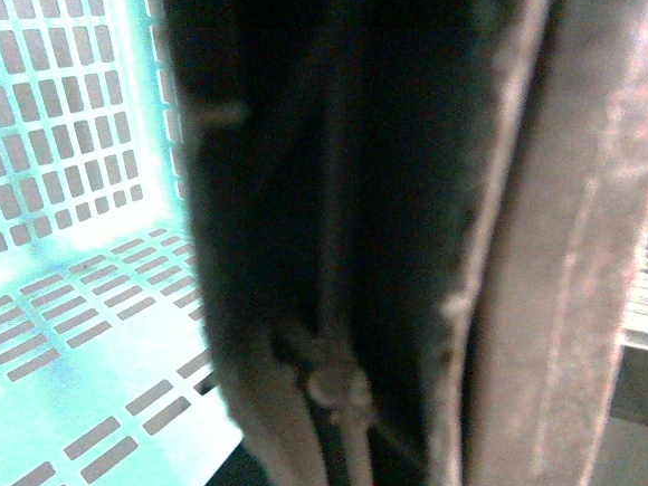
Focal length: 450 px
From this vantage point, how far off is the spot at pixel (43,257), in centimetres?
Maybe 28.4 centimetres.

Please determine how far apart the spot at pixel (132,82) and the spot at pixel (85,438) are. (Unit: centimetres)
Close to 21.5 centimetres.

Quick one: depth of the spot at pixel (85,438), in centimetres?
The camera is 19.7 centimetres from the spot at pixel (85,438).

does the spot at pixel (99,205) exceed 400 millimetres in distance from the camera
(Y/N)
N

